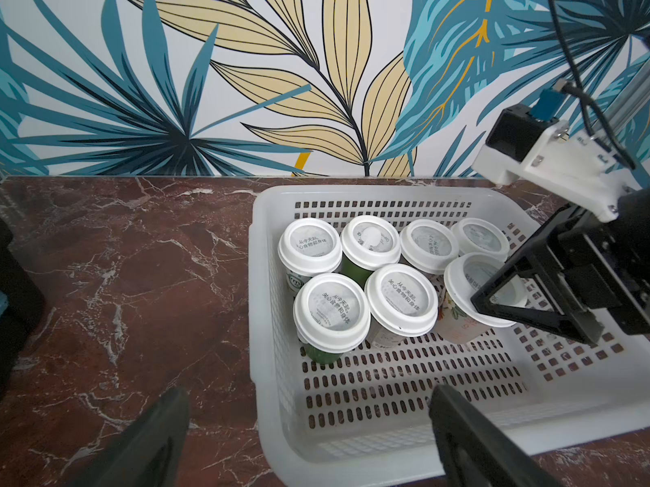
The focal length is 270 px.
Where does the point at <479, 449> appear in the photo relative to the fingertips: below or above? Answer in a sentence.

In the photo, the point at <479, 449> is below the fingertips.

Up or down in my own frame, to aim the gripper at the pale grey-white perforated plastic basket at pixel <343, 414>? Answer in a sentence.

In the gripper's own frame, pointing straight at the pale grey-white perforated plastic basket at pixel <343, 414> requires the gripper to move down.

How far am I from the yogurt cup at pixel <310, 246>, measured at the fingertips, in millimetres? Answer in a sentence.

The straight-line distance between the gripper tips and the yogurt cup at pixel <310, 246> is 213 millimetres.

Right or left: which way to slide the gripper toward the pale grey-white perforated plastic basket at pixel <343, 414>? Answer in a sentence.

From the hand's current position, the pale grey-white perforated plastic basket at pixel <343, 414> is to the right.

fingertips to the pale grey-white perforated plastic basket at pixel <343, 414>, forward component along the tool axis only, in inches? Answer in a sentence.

The approach depth from the fingertips to the pale grey-white perforated plastic basket at pixel <343, 414> is about 4.1 inches.

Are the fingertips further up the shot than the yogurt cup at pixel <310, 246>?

No.

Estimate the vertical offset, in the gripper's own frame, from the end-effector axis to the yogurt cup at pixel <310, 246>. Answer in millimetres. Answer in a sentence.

The gripper's vertical error to the yogurt cup at pixel <310, 246>, expressed in its own frame, is 52 millimetres down.

